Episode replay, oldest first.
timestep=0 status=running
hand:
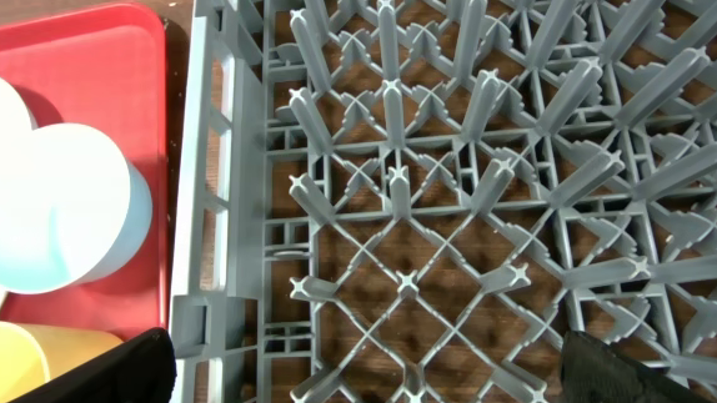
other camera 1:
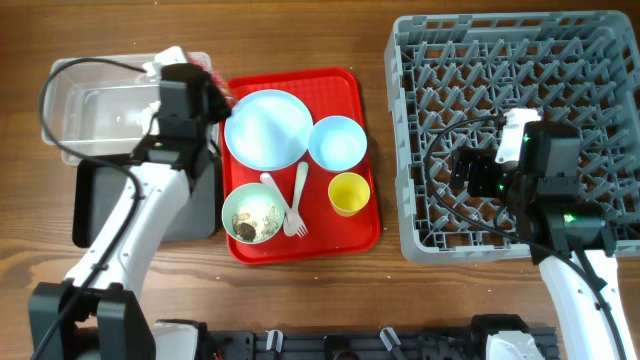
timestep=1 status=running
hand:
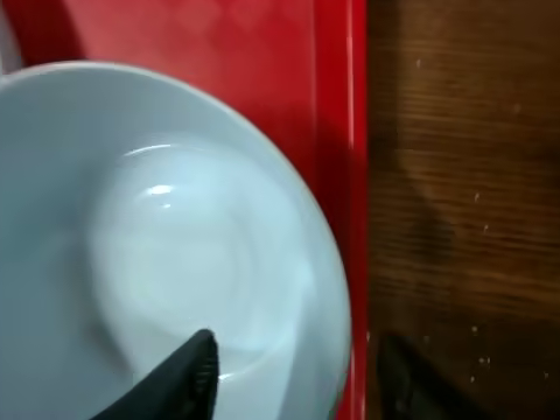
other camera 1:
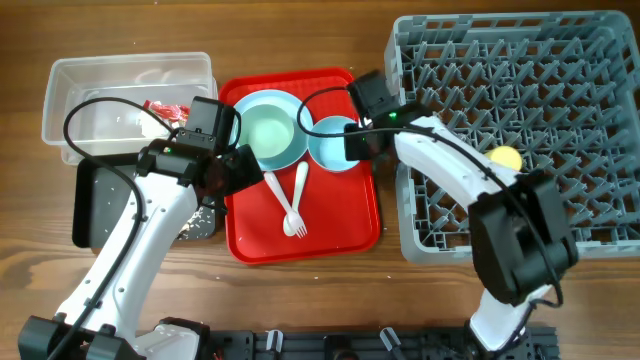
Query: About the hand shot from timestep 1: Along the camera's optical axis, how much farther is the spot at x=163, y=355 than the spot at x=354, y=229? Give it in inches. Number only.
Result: 1.0
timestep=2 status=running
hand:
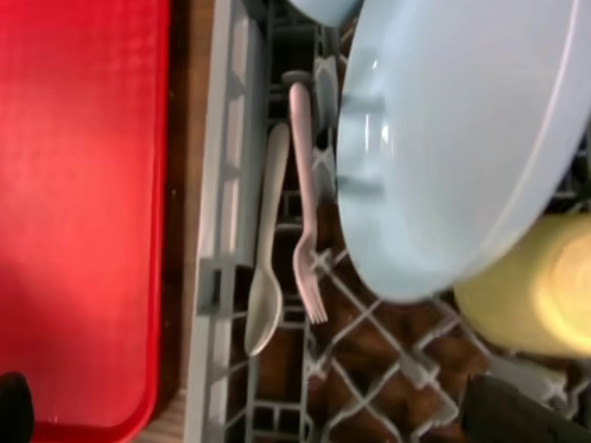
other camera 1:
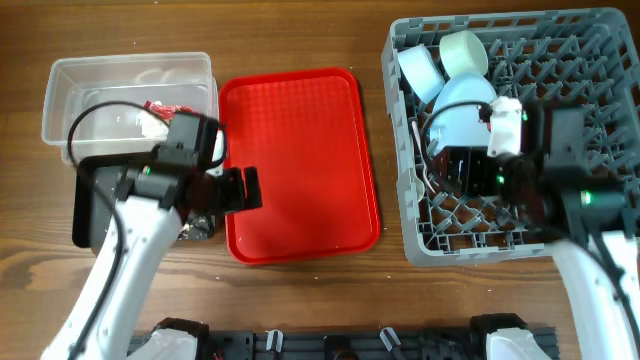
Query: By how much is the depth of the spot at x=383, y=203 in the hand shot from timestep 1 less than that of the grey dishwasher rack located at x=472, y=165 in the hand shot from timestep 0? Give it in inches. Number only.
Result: 5.9
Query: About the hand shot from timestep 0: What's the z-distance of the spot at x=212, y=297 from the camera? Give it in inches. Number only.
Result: 8.6
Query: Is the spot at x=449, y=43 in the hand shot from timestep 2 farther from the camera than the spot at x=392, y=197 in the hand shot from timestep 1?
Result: Yes.
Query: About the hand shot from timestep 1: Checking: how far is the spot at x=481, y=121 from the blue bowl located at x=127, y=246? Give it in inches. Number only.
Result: 5.1
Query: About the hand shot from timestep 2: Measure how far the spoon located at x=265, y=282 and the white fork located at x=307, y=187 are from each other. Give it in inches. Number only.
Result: 2.8
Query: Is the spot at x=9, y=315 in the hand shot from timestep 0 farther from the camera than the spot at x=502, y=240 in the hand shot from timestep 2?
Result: Yes.
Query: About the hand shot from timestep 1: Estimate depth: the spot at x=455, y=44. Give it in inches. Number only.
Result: 4.7
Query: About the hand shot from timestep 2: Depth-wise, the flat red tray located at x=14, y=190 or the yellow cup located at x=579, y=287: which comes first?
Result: yellow cup
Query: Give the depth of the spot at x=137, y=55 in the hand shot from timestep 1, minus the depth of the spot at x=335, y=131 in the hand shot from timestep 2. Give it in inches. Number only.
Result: -7.0
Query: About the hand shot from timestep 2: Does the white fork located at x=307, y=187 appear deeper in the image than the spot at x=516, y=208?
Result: Yes.
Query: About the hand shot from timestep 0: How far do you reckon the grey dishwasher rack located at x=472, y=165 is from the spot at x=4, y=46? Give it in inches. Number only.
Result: 17.0
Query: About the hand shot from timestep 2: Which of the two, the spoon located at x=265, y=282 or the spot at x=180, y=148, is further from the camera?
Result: spot at x=180, y=148
